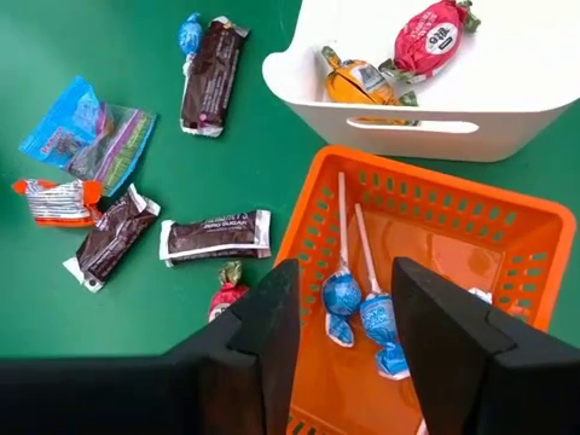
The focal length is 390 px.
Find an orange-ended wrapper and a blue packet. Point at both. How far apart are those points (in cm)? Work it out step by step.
Orange-ended wrapper: pixel (56, 199), depth ~ 27.7 cm
Blue packet: pixel (64, 121), depth ~ 29.7 cm
Gap in the image plane ~ 6.1 cm
Depth gap = 29.7 - 27.7 = 2.0 cm
Total distance = sqrt(gap in the image plane**2 + depth gap**2) = sqrt(6.1**2 + 2.0**2) = 6.4 cm
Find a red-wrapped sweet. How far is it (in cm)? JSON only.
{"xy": [429, 38], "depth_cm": 22.2}
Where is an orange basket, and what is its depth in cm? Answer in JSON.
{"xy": [532, 259], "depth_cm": 17.4}
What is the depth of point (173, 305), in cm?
25.9
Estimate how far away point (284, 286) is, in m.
0.086
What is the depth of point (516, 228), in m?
0.180
